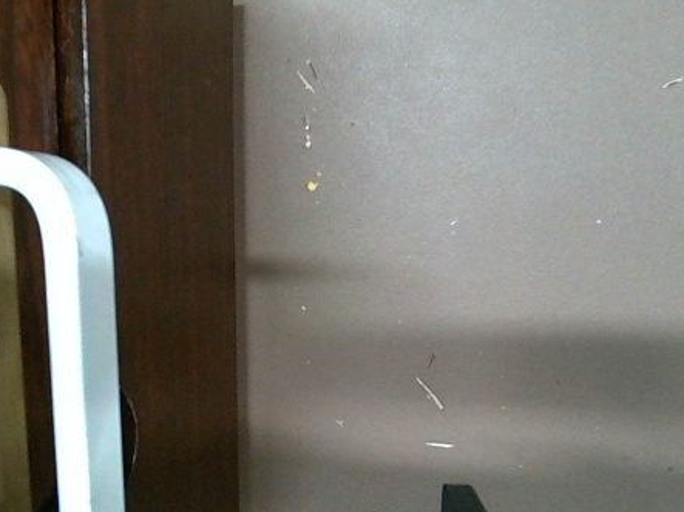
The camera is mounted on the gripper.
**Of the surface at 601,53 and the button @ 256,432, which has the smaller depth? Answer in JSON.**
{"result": null}

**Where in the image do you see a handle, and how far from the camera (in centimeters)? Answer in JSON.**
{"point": [91, 360], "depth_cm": 11.5}

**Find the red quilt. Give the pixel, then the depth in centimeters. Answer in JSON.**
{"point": null, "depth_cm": null}

